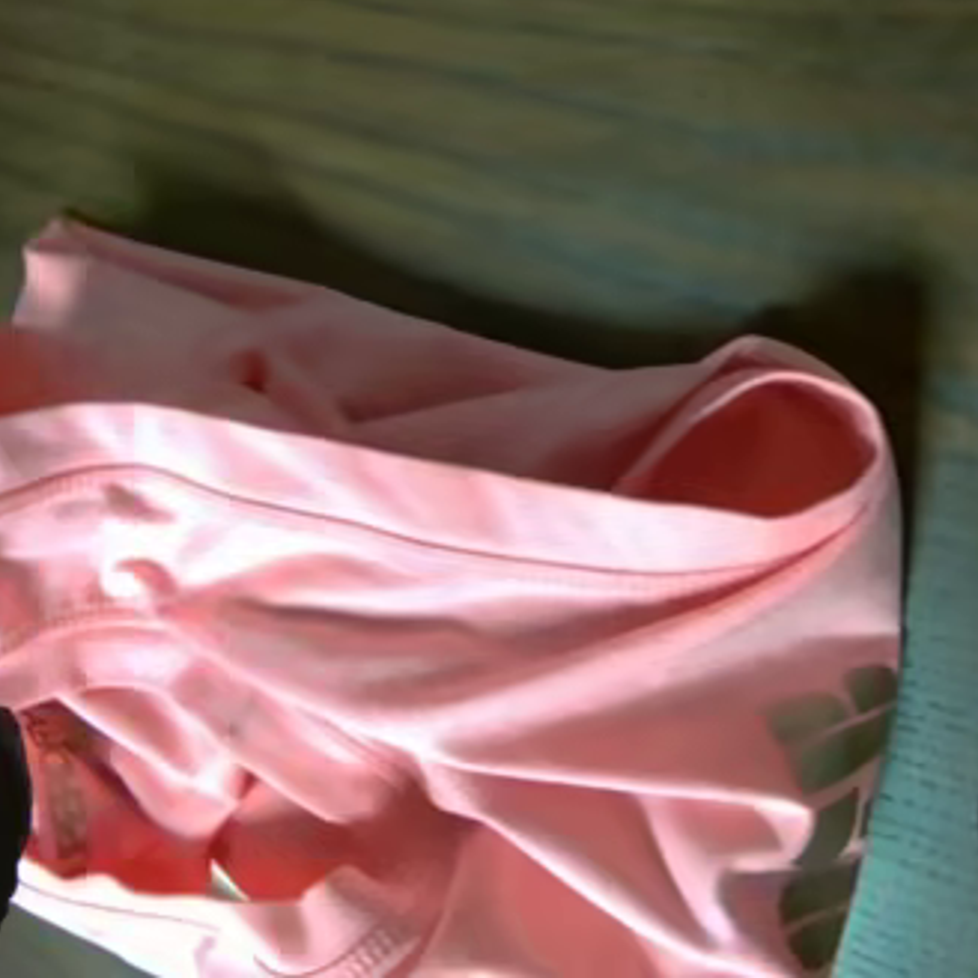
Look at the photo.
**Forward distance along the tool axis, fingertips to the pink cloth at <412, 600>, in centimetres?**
9.0

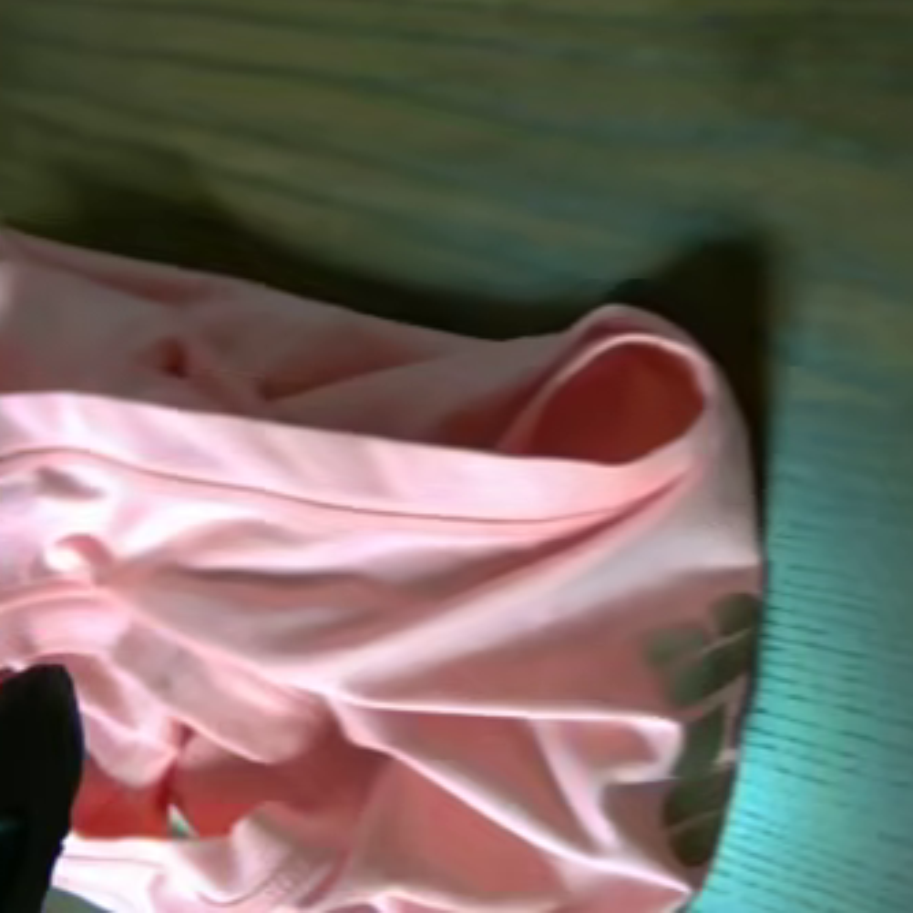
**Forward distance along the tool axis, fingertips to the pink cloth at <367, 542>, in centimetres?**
9.0

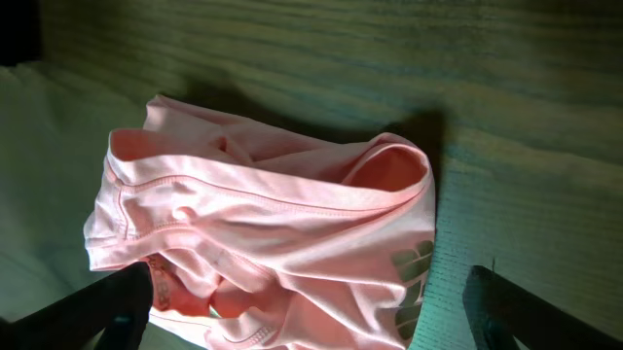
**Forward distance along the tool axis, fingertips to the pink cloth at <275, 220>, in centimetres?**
9.0

